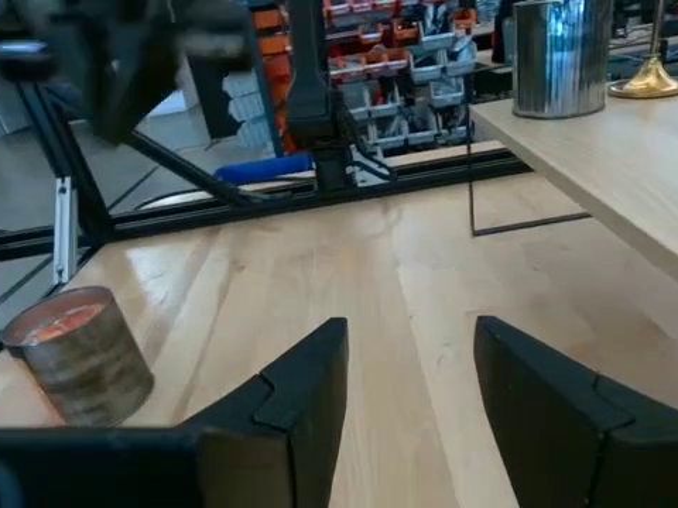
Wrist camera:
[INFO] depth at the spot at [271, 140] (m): 2.861
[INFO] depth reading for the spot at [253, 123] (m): 2.844
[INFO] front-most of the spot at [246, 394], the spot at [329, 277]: spot at [246, 394]
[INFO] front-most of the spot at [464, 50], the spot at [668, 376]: spot at [668, 376]
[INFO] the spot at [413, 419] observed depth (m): 0.314
